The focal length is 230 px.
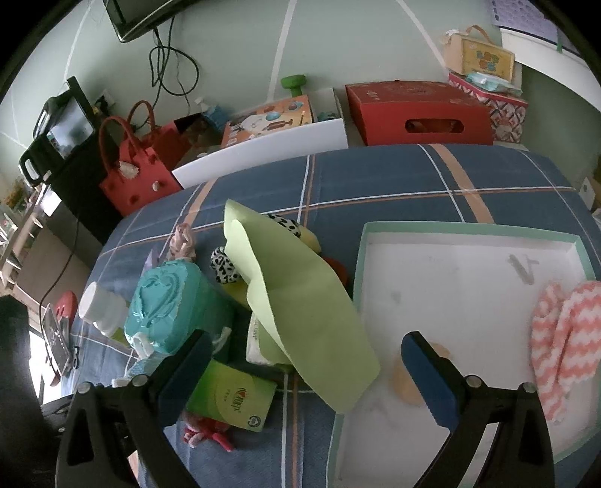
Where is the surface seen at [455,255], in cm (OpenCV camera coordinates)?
(15.4, -1.0, 19.9)

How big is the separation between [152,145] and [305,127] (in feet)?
1.230

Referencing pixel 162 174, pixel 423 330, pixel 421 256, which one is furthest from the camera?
pixel 162 174

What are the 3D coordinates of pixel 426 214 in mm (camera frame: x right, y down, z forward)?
(145, -61, 243)

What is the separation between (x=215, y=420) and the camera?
6.09 inches

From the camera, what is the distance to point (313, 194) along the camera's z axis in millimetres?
314

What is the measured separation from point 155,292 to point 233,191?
0.858 feet

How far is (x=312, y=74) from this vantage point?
515 millimetres

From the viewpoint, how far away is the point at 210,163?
1.482ft

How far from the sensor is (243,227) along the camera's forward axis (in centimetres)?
16.2

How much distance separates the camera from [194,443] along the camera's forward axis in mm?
138

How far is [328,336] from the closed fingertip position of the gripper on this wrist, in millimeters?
28

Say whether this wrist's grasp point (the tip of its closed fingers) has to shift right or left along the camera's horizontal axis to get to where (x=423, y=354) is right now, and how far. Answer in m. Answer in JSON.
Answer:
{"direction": "right", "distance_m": 0.048}

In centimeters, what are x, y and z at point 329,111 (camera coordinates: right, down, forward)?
(6.9, -42.5, 53.4)

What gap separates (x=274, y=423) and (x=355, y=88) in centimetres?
70.3

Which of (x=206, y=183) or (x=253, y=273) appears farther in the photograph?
(x=206, y=183)

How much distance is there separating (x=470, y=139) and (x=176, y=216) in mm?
668

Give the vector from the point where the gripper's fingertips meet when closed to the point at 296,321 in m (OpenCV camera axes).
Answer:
(-0.007, 0.001, 0.020)

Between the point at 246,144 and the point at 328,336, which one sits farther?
the point at 246,144

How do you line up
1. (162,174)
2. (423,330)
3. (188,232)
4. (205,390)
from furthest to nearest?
(162,174)
(188,232)
(423,330)
(205,390)

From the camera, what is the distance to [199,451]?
15.5 cm

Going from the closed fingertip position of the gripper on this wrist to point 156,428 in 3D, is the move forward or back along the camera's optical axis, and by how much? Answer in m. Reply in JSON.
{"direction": "back", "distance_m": 0.086}

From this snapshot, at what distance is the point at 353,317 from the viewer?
0.531ft

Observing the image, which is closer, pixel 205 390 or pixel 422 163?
pixel 205 390

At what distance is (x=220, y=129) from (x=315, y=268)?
26.39 inches

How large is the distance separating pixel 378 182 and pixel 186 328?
288mm

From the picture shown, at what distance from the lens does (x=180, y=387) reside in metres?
0.072
